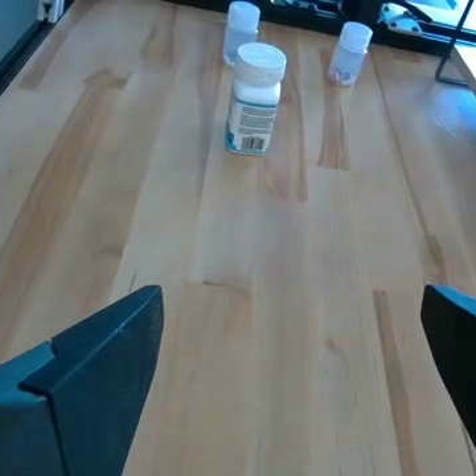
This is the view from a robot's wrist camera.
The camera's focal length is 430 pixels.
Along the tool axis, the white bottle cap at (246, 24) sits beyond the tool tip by 39.4 centimeters.
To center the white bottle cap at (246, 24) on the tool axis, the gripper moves 3.1 centimeters left and 10.6 centimeters up.
